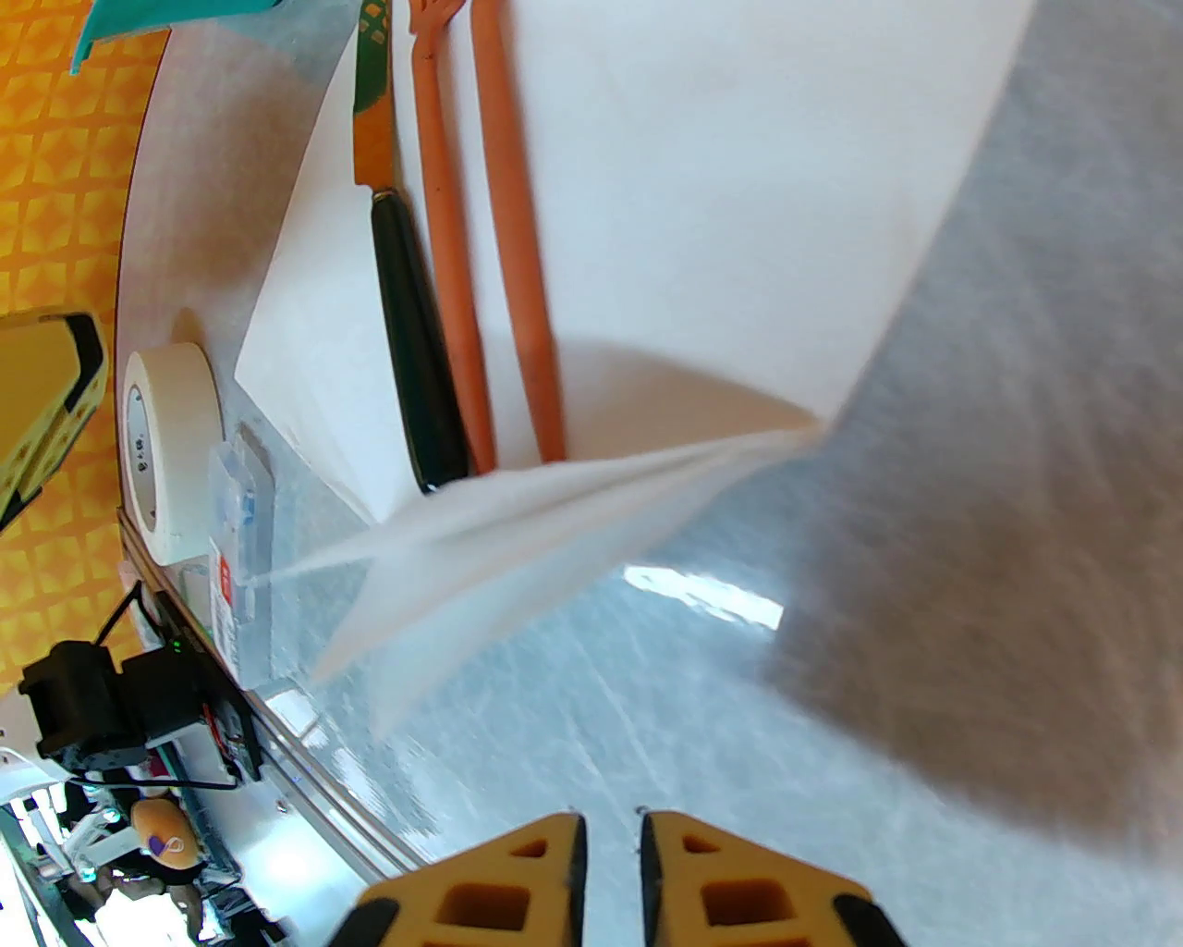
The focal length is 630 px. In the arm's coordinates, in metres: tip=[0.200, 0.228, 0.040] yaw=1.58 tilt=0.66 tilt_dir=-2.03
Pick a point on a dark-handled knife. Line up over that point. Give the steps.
Dark-handled knife: pixel (437, 445)
Where the gripper would land: (714, 720)
Gap right in the image ≈ -0.068 m
Gap up in the image ≈ 0.053 m
Image right, in the arm's axes = (cos(yaw), sin(yaw)) = (cos(1.58), sin(1.58)) = (-0.009, 1.000)
Image up, in the arm's axes = (-sin(yaw), cos(yaw)) = (-1.000, -0.009)
Move = gap right · image right + gap up · image up = -0.068 · (-0.009, 1.000) + 0.053 · (-1.000, -0.009) = (-0.052, -0.068) m
Target = tip + move = (0.200, 0.228) + (-0.052, -0.068) = (0.148, 0.160) m
Distance to move = √((-0.052)² + (-0.068)²) = 0.086 m
Already lined up (within 0.02 m)? 0.086 ≥ 0.02, so no
